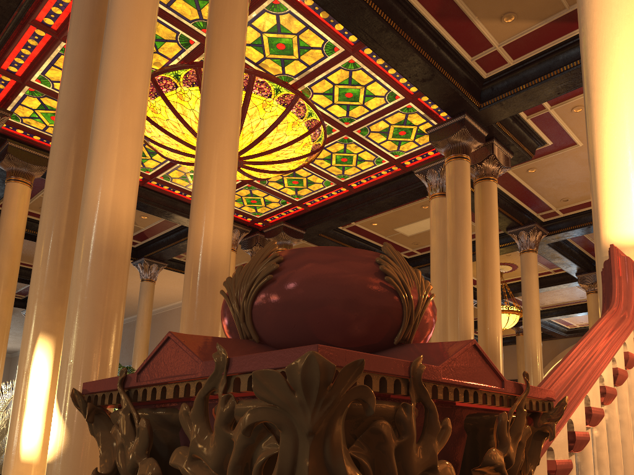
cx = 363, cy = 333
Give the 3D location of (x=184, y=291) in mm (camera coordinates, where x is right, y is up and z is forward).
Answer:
(-1381, 328, 4229)

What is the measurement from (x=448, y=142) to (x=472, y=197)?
8.27 feet

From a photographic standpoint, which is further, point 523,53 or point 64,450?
point 523,53

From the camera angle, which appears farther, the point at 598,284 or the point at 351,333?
the point at 598,284

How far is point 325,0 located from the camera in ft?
18.4

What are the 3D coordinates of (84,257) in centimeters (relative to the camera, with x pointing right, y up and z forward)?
(-183, 50, 356)

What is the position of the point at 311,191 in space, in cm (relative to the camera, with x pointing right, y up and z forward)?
(-98, 276, 1047)

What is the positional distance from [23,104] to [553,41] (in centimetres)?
738

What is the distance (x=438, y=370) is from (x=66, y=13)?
759 centimetres

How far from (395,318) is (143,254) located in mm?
14124

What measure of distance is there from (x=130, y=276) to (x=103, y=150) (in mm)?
13621

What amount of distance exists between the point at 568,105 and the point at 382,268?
27.6 ft

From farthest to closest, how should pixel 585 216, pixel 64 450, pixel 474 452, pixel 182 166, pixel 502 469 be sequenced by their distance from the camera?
1. pixel 585 216
2. pixel 182 166
3. pixel 64 450
4. pixel 474 452
5. pixel 502 469

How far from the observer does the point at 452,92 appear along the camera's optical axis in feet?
23.2

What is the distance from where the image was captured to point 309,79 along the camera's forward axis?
718 cm

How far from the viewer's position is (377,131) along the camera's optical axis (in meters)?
8.45

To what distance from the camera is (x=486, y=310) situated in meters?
7.84

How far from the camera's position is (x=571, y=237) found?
11977 millimetres

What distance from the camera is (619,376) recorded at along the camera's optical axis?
1.65 m

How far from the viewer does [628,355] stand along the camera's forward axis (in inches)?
68.7

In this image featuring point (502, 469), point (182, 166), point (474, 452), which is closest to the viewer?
point (502, 469)

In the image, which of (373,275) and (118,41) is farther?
(118,41)

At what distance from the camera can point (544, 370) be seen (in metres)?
23.6
